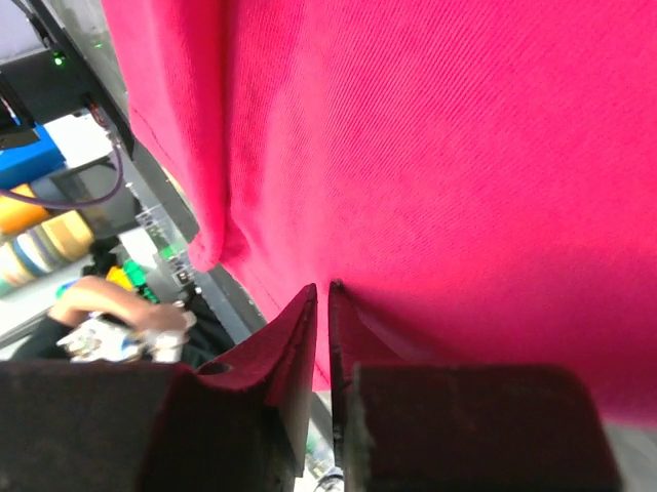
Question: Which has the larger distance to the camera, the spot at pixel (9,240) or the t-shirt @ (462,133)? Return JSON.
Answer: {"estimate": "spot at pixel (9,240)"}

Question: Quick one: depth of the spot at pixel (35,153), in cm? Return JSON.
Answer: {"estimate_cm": 226.8}

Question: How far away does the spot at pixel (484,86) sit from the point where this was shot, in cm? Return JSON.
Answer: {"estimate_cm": 6.6}

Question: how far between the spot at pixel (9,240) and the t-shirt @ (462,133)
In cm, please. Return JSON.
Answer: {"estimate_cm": 271.1}

